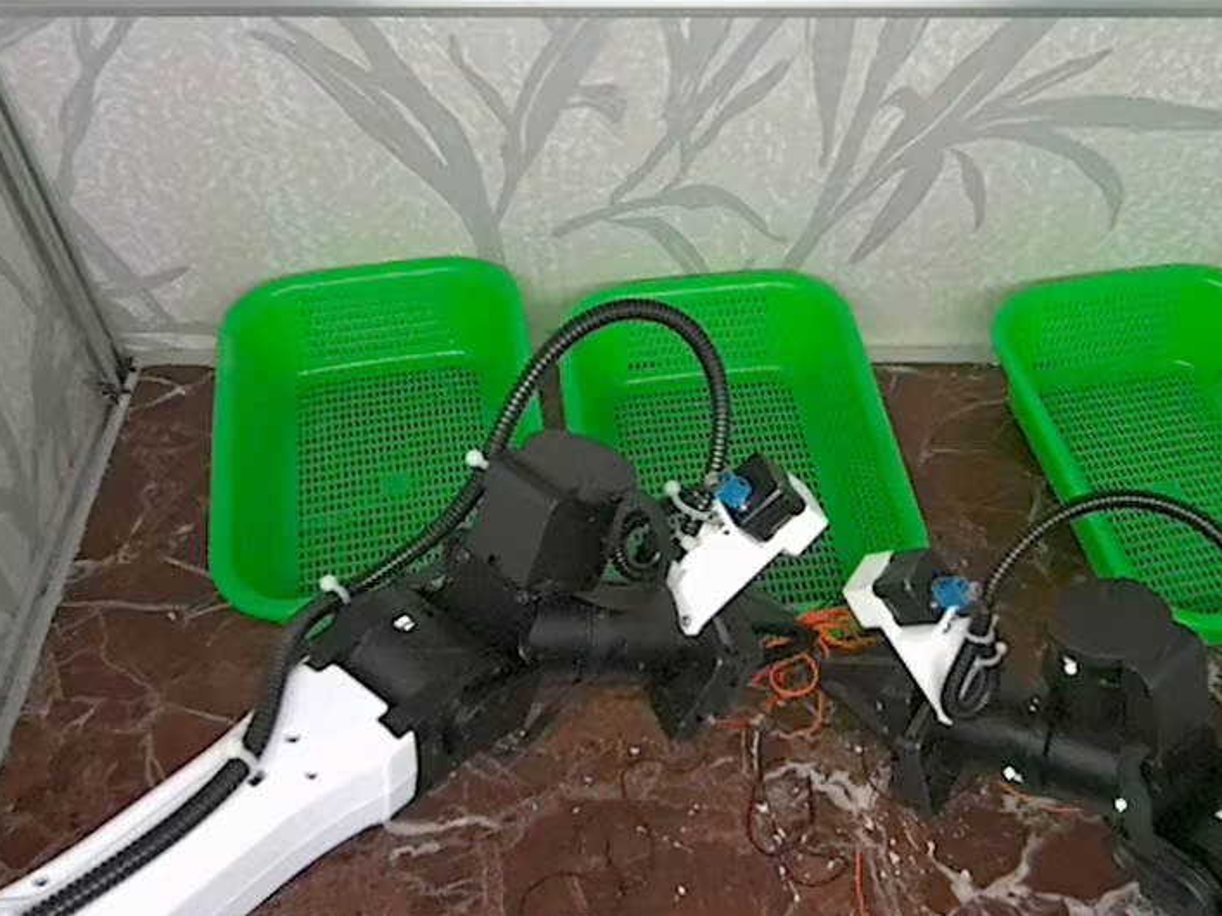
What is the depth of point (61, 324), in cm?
119.0
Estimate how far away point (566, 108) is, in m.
1.078
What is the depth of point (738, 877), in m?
0.907
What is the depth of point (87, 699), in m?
1.007
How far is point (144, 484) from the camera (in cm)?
114.9
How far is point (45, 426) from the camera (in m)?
1.182
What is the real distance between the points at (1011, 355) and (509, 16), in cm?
51.1
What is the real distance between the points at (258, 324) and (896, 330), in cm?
61.2
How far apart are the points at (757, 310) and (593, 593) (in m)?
0.612
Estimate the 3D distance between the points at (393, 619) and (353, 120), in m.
0.649
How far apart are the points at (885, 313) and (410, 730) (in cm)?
82.2
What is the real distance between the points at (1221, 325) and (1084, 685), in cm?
69.9
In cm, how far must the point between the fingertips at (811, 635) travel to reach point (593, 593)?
16.1
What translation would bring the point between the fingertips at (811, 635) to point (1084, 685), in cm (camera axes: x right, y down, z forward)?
11.4, 0.8, -12.3
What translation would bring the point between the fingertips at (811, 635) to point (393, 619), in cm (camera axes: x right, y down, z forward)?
-20.4, -2.8, -16.0
